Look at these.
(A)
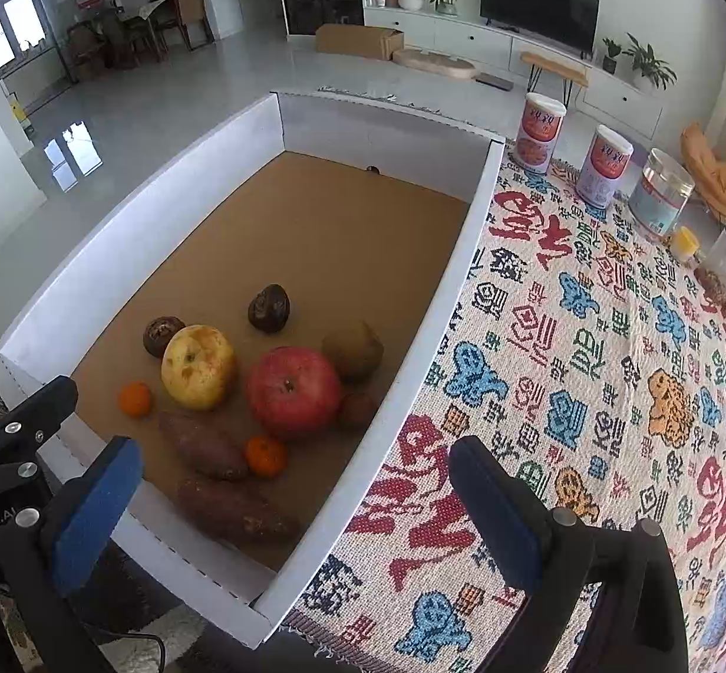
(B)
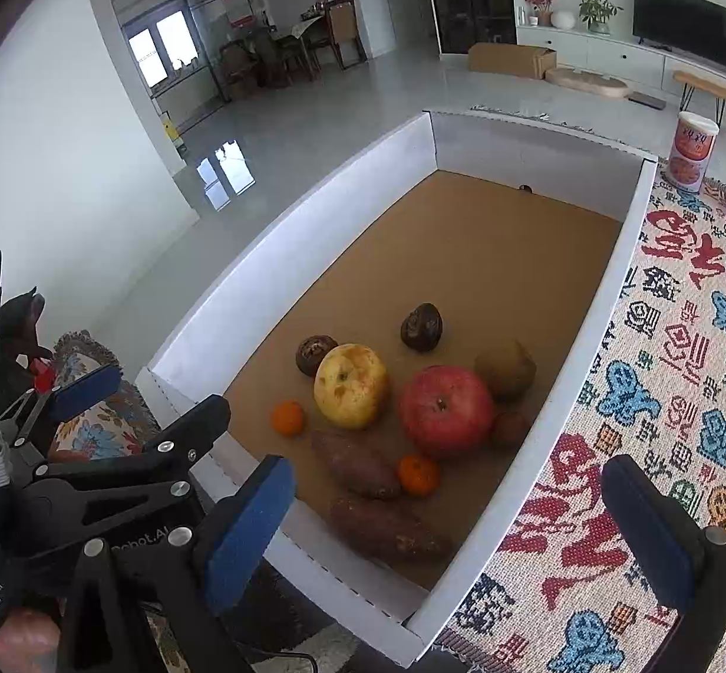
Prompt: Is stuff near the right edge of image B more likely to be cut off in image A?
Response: no

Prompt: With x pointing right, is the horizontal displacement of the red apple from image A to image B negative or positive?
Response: positive

